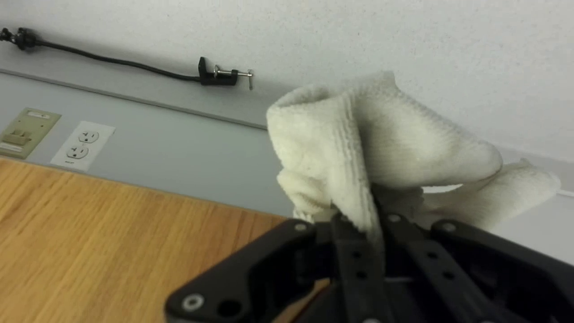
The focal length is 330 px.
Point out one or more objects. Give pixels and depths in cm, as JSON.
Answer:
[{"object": "thin black gooseneck", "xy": [128, 63], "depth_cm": 74.9}, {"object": "white outlet", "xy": [83, 146], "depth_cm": 63.7}, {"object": "screw clamp", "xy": [218, 80], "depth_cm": 74.1}, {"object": "beige wall plate", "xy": [28, 133], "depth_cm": 63.7}]

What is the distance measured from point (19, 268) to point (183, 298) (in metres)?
0.120

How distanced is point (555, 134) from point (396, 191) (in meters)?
0.803

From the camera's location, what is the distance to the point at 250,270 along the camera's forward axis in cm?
9.6

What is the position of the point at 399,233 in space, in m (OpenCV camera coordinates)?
(0.040, 0.025, 0.117)

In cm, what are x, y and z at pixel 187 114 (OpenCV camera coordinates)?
(-22.4, -10.5, 72.8)

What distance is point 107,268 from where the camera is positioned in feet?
0.523

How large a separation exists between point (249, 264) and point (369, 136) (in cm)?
7.6

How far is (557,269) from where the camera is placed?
96 millimetres

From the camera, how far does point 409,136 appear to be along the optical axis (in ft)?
0.444

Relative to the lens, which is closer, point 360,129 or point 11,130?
point 360,129

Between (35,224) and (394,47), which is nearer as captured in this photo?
(35,224)

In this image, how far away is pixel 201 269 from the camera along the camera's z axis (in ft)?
0.543

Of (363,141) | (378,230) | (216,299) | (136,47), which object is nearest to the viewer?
(216,299)

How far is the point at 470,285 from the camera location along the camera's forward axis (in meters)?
0.084

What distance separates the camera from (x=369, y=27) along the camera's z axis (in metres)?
0.616

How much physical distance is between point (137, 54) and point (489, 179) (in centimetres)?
77.6

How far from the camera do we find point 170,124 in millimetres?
704
